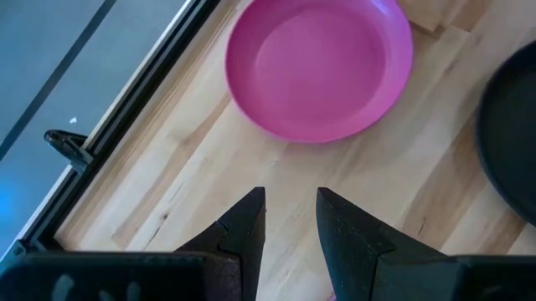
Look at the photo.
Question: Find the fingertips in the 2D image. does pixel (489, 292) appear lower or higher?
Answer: Lower

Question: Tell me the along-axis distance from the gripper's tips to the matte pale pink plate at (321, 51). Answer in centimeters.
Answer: 23.1 centimeters

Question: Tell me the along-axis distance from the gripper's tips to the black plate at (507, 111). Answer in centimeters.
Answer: 15.5 centimeters

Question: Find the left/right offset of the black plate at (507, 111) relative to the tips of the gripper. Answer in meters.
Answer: 0.213 meters right

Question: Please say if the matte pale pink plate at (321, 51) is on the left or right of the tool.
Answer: Right

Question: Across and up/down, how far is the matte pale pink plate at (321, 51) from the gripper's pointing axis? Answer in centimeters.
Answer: 4.7 centimeters right, 5.9 centimeters up

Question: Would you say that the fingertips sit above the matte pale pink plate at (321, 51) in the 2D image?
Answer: No

